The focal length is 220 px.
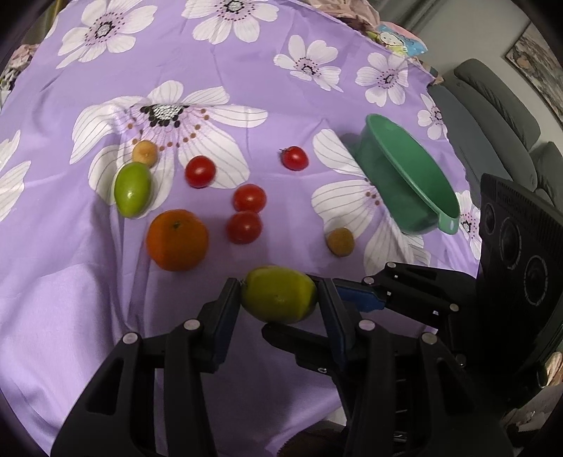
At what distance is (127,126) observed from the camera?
15.4 centimetres

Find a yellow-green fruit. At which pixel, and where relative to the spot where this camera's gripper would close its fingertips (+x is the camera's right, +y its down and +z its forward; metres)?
(279, 294), offset (-0.001, -0.002, -0.024)

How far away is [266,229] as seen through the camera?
0.190 m

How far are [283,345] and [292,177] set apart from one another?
0.185 m

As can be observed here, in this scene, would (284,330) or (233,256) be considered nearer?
(284,330)

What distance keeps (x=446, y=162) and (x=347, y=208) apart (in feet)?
2.085

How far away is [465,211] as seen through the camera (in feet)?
1.825

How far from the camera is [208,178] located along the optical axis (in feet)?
0.579

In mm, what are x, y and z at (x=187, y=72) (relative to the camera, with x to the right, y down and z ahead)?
(-163, -271, 271)

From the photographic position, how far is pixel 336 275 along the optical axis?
0.631 feet

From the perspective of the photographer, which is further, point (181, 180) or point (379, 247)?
point (379, 247)

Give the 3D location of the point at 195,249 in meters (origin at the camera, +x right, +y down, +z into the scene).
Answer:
(-0.053, 0.012, 0.125)

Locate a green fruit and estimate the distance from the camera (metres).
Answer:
(132, 190), 0.127 metres

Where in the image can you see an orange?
(176,240)

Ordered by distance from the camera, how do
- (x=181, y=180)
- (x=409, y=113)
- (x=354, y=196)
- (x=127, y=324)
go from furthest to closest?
(x=409, y=113) > (x=354, y=196) > (x=181, y=180) > (x=127, y=324)

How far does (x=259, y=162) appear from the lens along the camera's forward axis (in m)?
0.231

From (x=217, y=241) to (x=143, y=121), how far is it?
0.485ft

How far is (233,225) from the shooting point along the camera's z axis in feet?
0.518

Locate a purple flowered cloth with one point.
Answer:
(70, 299)

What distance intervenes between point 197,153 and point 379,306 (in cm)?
21.3

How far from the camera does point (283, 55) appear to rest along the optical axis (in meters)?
0.454

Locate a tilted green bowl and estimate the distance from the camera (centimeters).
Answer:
(410, 183), 20.2 centimeters
